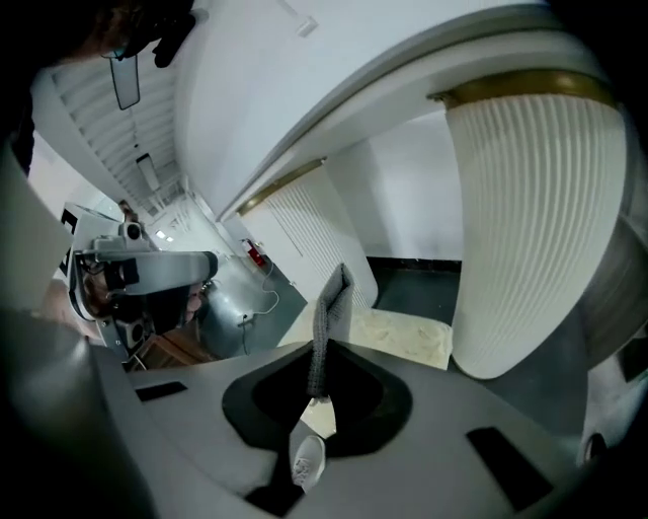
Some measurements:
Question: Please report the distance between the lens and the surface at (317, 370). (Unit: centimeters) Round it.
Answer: That's 9 centimeters.

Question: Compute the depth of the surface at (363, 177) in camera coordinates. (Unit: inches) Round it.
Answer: About 26 inches from the camera.

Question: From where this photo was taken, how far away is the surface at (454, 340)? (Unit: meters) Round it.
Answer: 0.39 meters or so.

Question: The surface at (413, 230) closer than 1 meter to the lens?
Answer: Yes

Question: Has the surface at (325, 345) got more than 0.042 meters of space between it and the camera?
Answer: Yes

